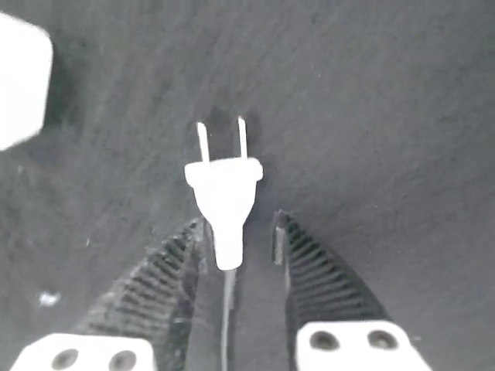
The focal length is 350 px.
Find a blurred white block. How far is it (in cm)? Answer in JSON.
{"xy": [17, 80], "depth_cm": 9.4}
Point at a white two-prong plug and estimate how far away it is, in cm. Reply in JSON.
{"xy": [225, 188], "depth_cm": 11.0}
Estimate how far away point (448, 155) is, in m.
0.12
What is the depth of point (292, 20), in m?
0.10
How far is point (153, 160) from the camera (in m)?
0.12
